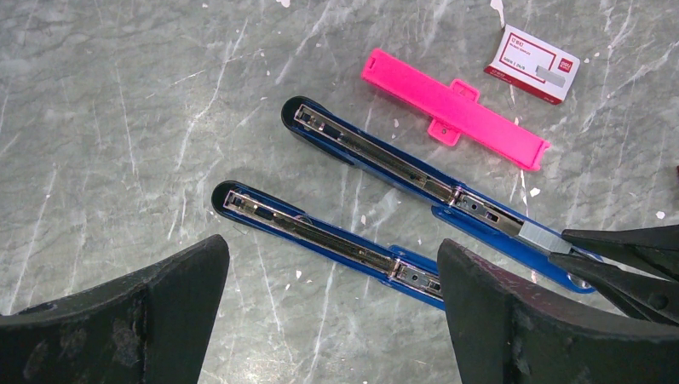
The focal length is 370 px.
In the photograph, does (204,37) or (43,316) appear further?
(204,37)

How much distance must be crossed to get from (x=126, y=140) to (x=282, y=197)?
0.131m

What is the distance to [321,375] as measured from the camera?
0.289 metres

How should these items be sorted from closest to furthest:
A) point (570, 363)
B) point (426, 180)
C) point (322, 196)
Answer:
1. point (570, 363)
2. point (426, 180)
3. point (322, 196)

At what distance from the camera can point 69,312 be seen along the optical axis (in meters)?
0.071

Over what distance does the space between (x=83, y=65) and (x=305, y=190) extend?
7.91 inches

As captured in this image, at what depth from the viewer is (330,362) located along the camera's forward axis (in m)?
0.289

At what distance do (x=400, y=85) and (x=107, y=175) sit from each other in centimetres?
23.9

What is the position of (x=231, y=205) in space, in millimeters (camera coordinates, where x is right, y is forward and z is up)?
(-79, 270, -10)

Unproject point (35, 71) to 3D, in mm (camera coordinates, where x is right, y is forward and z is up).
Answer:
(-239, 292, 94)

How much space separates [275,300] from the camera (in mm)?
290

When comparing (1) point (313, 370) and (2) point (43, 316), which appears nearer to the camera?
(2) point (43, 316)

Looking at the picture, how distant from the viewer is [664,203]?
0.998ft

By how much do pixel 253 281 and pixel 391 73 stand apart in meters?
0.193

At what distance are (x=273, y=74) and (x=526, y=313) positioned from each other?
270mm

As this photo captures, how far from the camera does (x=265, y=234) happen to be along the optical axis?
293 mm

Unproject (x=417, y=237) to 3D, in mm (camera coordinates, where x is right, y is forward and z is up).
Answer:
(63, 296, -37)

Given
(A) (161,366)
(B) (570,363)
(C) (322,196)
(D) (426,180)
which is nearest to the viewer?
(B) (570,363)

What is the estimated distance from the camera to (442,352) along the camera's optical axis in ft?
0.960

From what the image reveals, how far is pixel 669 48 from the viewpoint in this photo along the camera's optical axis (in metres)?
0.310

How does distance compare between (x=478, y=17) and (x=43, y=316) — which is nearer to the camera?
(x=43, y=316)

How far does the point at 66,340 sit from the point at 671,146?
41.7 centimetres

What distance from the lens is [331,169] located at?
0.972ft
